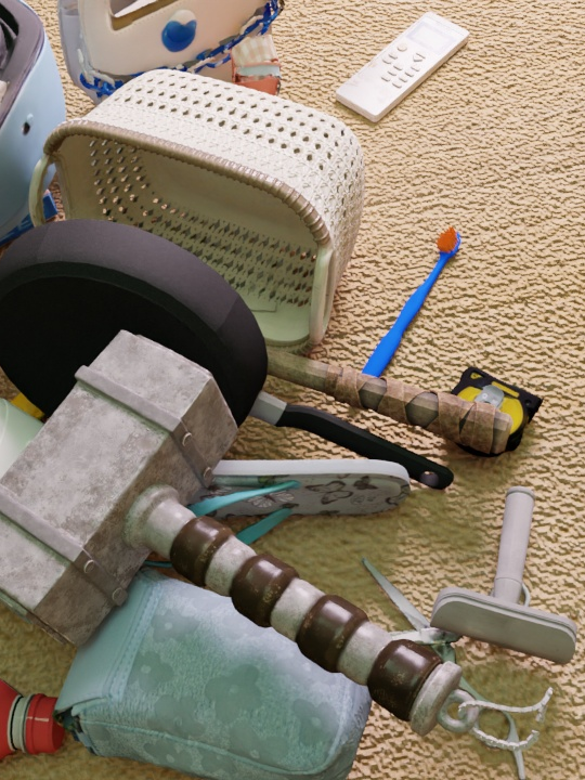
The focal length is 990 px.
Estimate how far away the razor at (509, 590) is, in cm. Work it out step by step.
Opposite edges: (518, 486), (519, 652)
Physical size across the line of sight: about 11.1 cm
Size in pixels = sqrt((519 - 518)^2 + (652 - 486)^2) = 166 px
Distance = focal length * physical size / size in pixels = 990 * 11.1 / 166 = 66.2 cm
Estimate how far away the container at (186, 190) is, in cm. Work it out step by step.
Opposite edges: (53, 130), (332, 308)
Physical size across the line of sight: about 25.7 cm
Size in pixels = sqrt((332 - 53)^2 + (308 - 130)^2) = 331 px
Distance = focal length * physical size / size in pixels = 990 * 25.7 / 331 = 76.9 cm
